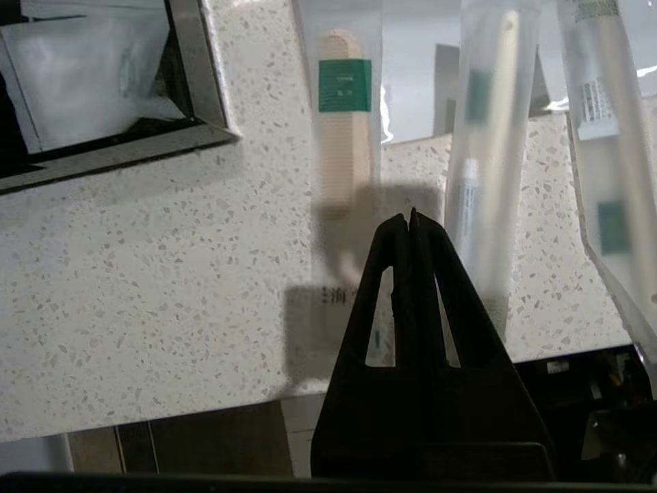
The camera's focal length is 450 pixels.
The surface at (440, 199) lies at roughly 23.7 cm from the camera.
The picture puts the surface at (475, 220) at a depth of 22.4 cm.
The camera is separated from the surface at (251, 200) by 25.4 cm.
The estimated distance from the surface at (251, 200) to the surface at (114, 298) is 9.8 cm.
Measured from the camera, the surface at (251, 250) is 25.5 cm away.
